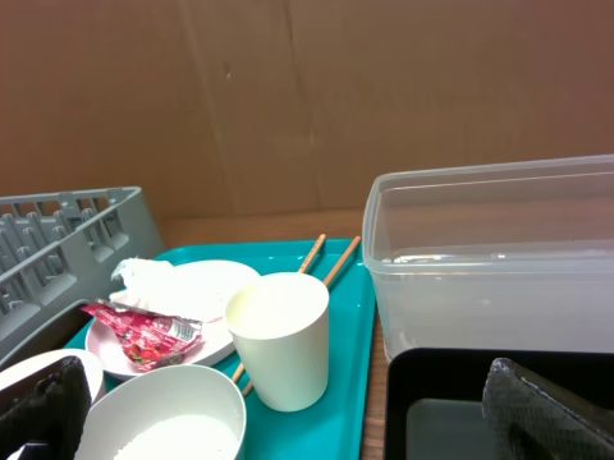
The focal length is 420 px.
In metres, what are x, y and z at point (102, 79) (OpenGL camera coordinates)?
(-0.321, 0.237, -0.631)

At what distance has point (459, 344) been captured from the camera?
12.41 inches

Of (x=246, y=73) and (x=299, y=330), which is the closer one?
(x=299, y=330)

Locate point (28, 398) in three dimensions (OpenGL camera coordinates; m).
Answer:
(-0.050, -0.030, -0.071)

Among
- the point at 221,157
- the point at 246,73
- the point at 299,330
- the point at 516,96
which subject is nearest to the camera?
the point at 299,330

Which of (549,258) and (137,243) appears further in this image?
(137,243)

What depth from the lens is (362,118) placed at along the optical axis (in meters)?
0.57

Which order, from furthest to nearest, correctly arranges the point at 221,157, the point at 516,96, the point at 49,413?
1. the point at 221,157
2. the point at 516,96
3. the point at 49,413

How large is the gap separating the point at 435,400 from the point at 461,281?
92mm

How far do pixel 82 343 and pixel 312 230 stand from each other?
323 mm

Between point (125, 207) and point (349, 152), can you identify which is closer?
point (125, 207)

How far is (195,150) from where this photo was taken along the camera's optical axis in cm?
65.2

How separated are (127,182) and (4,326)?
1.262ft

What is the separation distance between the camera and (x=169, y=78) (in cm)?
60.4

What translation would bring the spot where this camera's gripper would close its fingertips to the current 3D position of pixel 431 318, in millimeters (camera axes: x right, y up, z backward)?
(95, -30, -211)

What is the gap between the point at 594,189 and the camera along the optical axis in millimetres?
410

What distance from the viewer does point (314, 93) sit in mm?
571

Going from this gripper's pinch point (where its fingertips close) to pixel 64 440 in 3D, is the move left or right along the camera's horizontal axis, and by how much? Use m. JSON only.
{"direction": "left", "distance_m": 0.045}

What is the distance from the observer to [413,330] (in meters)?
0.32

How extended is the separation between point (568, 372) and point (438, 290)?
9.7 centimetres

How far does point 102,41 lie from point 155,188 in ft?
0.79

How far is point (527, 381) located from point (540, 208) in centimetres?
40.2

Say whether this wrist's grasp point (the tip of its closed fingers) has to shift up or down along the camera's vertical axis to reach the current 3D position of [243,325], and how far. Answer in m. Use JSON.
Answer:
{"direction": "down", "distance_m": 0.038}

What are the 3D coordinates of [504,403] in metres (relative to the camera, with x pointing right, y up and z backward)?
(0.041, -0.036, -0.089)

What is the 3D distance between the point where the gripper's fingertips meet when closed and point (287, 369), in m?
0.20

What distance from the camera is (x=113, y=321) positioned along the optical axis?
403 millimetres

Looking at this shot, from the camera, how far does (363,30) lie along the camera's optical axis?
0.52 metres
